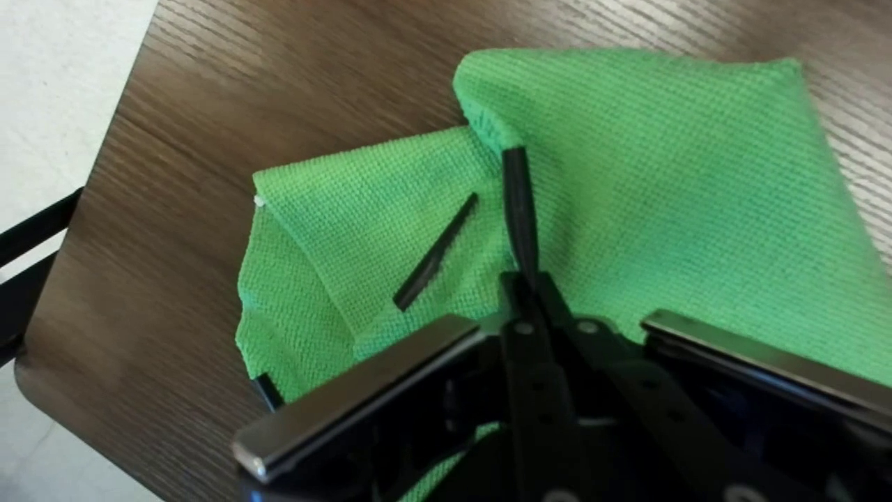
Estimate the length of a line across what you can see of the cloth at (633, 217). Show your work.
True size ≈ 21.6 cm
Opposite edges: (253, 228), (856, 212)
Size in pixels = sqrt((856 - 253)^2 + (228 - 212)^2) = 603 px
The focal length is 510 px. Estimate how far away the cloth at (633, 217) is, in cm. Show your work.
Depth = focal length * true size / size in pixels = 510 * 21.6 / 603 = 18.3 cm
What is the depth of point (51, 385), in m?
0.26
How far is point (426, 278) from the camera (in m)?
0.20
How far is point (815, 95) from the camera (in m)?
0.17
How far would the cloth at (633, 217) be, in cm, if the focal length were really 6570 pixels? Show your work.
Depth = focal length * true size / size in pixels = 6570 * 21.6 / 603 = 235.3 cm
